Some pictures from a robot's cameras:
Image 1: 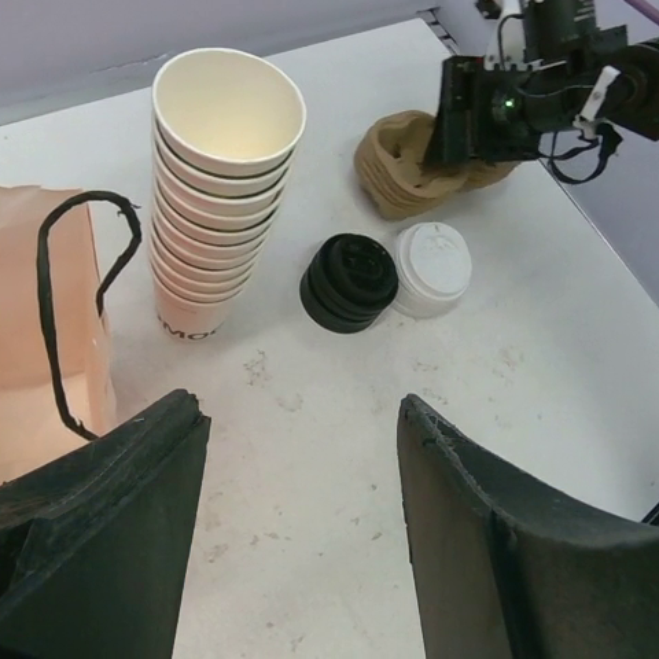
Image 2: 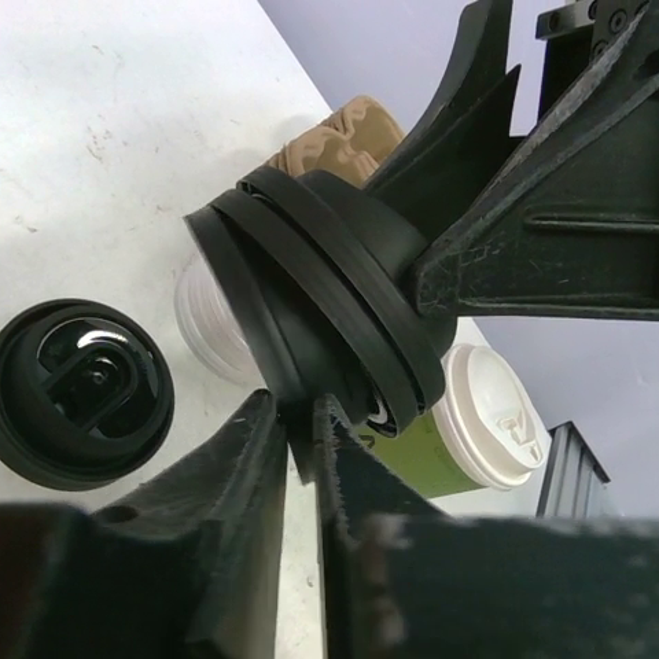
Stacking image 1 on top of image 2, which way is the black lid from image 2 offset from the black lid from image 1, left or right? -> left
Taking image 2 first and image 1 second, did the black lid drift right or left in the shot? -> right
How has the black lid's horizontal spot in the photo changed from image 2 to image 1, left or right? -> right
